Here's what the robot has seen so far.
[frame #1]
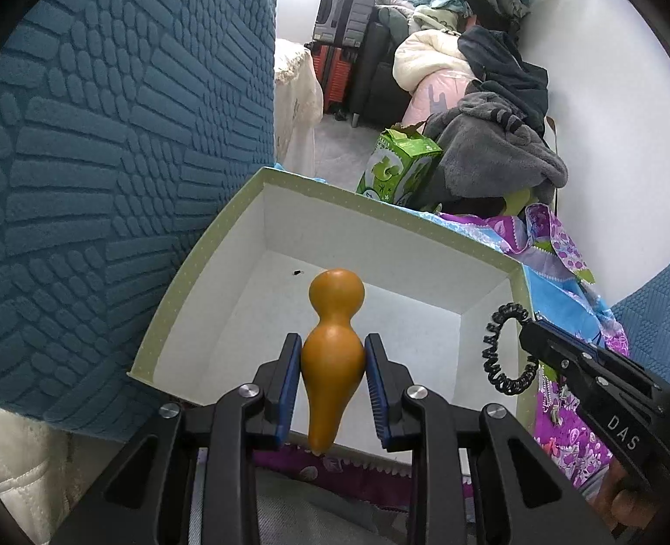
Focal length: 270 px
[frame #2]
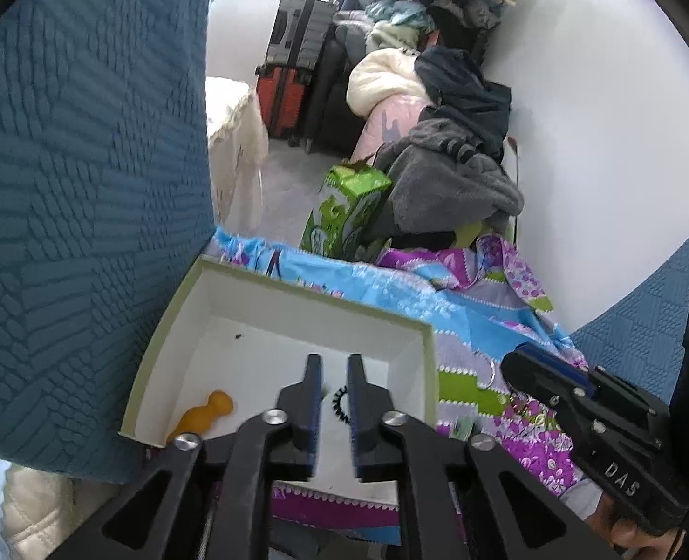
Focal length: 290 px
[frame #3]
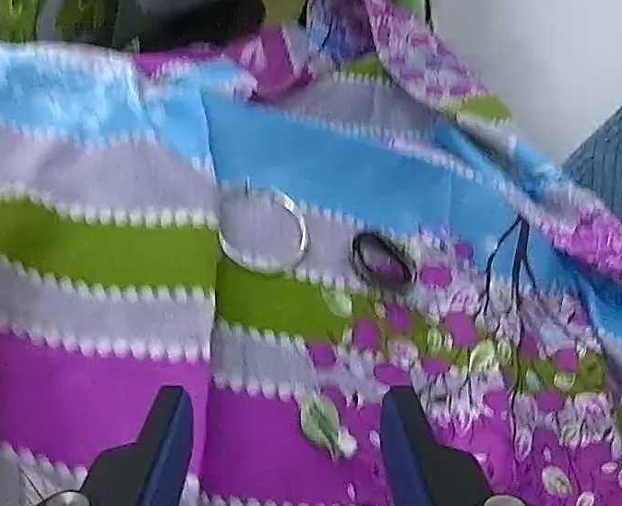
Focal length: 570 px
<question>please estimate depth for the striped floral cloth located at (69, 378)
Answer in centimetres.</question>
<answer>24.4 cm.</answer>
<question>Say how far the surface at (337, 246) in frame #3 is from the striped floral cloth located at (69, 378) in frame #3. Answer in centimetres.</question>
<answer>19.3 cm.</answer>
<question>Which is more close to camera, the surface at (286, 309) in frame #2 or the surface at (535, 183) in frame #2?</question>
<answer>The surface at (286, 309) in frame #2.</answer>
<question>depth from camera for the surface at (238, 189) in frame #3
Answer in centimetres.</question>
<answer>36.1 cm.</answer>
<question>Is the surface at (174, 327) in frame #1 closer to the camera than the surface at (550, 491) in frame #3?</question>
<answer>Yes.</answer>
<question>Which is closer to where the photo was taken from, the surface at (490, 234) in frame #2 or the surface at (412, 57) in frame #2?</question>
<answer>The surface at (490, 234) in frame #2.</answer>
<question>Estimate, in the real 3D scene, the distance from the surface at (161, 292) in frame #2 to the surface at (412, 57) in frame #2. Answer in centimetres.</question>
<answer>111.3 cm.</answer>
